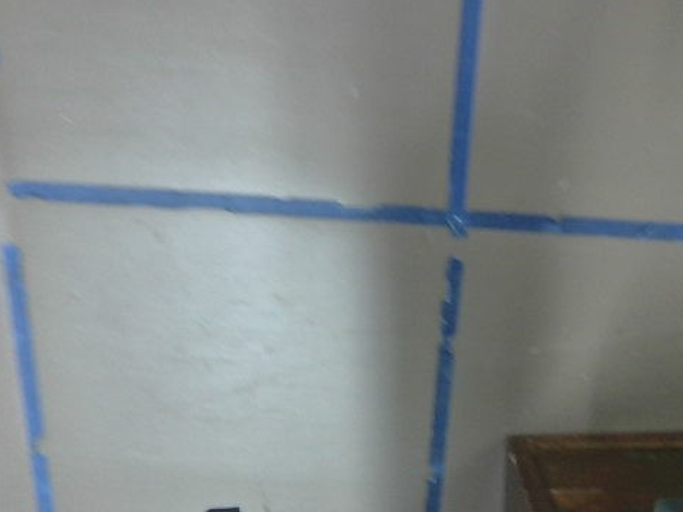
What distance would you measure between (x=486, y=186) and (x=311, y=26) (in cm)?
12.0

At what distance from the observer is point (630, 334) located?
374 mm

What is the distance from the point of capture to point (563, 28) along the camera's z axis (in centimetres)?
33.1

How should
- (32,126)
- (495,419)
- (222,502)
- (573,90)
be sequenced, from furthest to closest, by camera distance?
(222,502), (495,419), (32,126), (573,90)

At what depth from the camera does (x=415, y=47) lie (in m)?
0.338

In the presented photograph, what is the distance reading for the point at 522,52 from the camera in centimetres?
33.5

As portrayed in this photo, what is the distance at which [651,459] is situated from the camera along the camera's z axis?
36.2cm

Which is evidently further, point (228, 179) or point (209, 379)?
point (209, 379)

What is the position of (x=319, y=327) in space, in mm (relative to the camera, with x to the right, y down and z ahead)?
(-12, 41, 384)

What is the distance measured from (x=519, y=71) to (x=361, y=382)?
193mm

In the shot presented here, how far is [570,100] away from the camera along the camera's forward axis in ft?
1.117

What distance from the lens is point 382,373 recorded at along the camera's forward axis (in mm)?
390

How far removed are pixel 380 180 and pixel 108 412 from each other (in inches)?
8.40

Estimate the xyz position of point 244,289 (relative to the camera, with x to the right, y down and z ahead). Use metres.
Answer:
(-0.054, 0.019, 0.380)

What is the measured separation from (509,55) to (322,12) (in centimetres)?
9.5

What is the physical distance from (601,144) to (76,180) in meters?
0.277

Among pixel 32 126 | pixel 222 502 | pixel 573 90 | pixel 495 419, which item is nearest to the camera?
pixel 573 90

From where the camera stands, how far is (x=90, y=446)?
415mm

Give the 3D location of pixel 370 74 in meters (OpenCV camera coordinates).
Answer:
(0.015, -0.091, 0.343)

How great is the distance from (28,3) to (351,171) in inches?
6.93

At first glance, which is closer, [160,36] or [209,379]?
[160,36]

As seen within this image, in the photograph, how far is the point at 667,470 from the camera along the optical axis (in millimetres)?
354

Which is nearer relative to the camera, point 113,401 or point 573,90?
point 573,90
